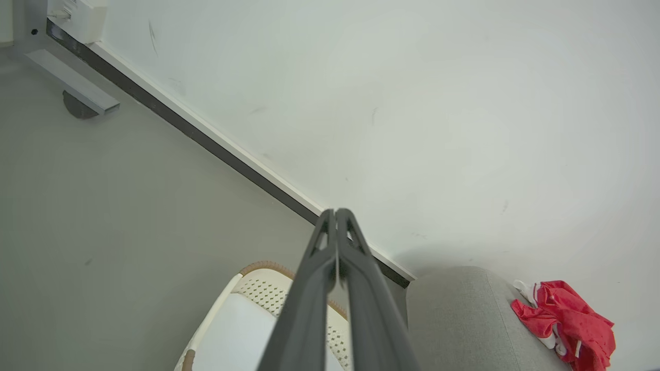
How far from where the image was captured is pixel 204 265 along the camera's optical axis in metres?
0.52

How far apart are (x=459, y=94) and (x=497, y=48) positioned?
98mm

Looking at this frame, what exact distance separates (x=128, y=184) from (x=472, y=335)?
2.560 ft

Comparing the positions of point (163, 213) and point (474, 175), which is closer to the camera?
point (163, 213)

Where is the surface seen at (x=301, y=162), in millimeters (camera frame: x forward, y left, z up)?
(671, 77, 91)

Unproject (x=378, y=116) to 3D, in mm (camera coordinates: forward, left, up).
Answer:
(568, -108, 182)

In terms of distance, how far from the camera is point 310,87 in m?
0.55

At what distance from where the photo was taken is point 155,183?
0.54m

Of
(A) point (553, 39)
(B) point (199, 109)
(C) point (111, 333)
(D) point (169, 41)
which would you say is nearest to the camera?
(C) point (111, 333)

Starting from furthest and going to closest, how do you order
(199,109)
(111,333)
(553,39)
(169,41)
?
(199,109) > (169,41) > (553,39) > (111,333)

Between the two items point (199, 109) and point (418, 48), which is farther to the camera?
point (199, 109)

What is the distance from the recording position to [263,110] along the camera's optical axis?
1.959 ft

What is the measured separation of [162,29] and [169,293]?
0.54 meters

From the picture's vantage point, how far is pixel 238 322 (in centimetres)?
44.3

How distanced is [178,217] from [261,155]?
253 mm

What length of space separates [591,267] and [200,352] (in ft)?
3.51

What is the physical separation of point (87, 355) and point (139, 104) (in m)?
0.56

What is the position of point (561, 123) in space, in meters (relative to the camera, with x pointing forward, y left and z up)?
(0.519, -0.491, 0.155)

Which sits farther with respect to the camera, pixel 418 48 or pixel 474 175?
pixel 474 175

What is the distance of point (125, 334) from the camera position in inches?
14.68

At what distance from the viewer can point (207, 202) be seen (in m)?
0.60

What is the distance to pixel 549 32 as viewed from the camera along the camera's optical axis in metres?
0.43

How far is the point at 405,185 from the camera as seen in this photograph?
66.8 cm
